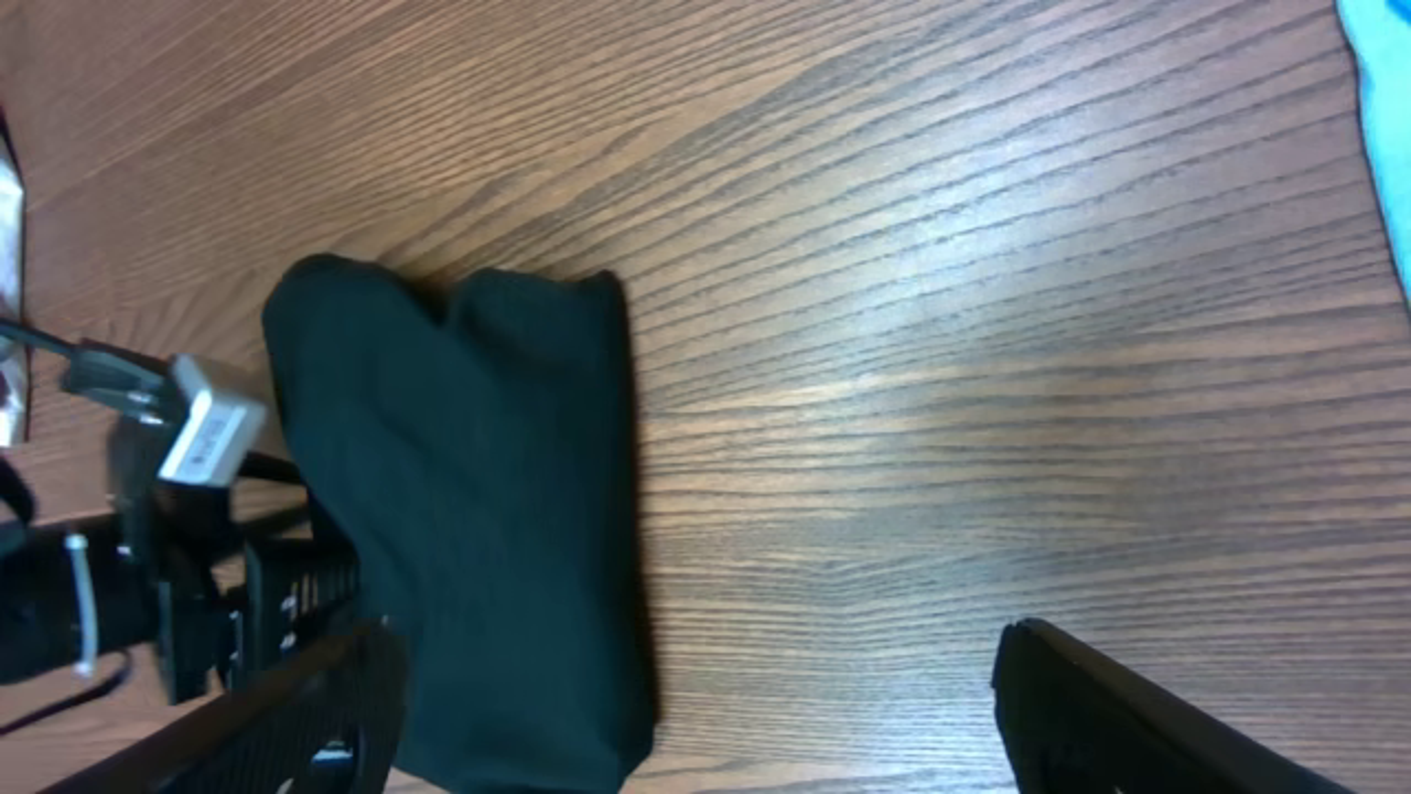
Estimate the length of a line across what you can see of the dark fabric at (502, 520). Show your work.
Physical size: about 14.0 cm
Edge pixels: (346, 532), (634, 511)
Size in pixels = sqrt((634 - 346)^2 + (532 - 511)^2) = 289 px
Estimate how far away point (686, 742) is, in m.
0.334
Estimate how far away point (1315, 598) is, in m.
0.229
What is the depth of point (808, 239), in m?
0.278
